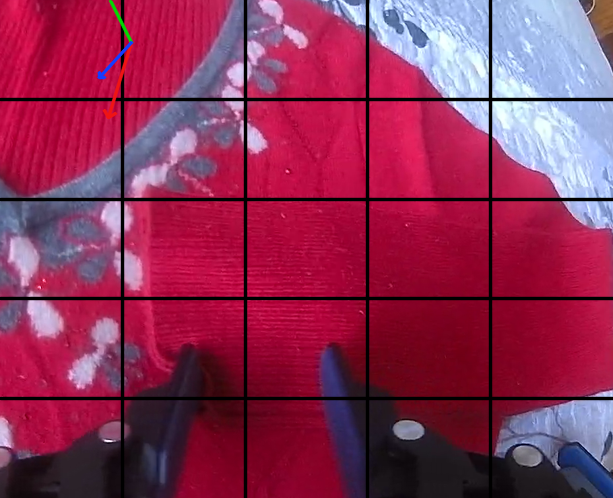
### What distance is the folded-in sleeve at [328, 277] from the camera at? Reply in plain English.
Around 14.8 centimetres.

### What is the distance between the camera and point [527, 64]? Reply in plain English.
32.3 centimetres.

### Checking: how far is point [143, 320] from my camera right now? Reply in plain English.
It's 11.8 centimetres away.

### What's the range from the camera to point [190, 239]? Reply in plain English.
Close to 12.9 centimetres.

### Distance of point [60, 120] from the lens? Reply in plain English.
I'd say 11.8 centimetres.

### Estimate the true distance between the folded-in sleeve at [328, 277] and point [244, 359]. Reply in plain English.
About 4.3 centimetres.

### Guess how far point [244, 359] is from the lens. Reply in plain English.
12.9 centimetres from the camera.

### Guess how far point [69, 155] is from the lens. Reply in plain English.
Roughly 11.7 centimetres.

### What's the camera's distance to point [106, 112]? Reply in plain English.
It's about 12.7 centimetres away.

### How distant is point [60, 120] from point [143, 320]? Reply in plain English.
It's about 7.6 centimetres.

